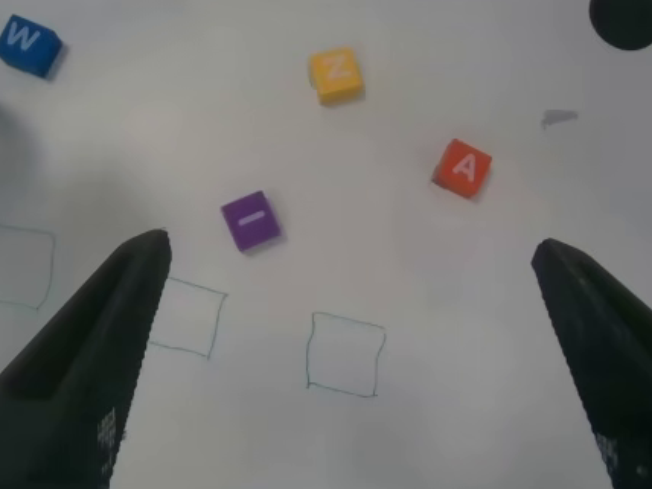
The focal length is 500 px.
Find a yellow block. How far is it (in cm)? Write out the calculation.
Location: (335, 73)
Endpoints: (329, 51), (342, 102)
Apparent size = √((342 - 329)² + (102 - 51)²) = 53 px
Physical size ≈ 3.5 cm
Depth = focal length × physical size / apparent size = 500 × 3.5 / 53 = 33.0 cm
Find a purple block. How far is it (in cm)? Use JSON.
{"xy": [249, 221], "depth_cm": 32.0}
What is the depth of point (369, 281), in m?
0.337
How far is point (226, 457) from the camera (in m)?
0.316
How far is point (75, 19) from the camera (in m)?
0.343
